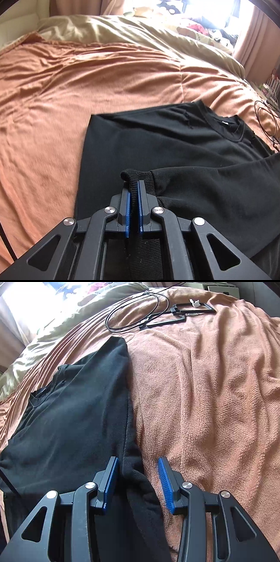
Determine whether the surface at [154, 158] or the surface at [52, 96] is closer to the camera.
surface at [154, 158]

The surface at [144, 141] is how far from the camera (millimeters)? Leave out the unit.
209

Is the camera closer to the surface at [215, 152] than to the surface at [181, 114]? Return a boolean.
true

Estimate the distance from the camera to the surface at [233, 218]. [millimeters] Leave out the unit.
149

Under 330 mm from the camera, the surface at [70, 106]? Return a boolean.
true

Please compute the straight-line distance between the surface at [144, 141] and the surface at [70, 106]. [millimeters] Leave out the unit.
181

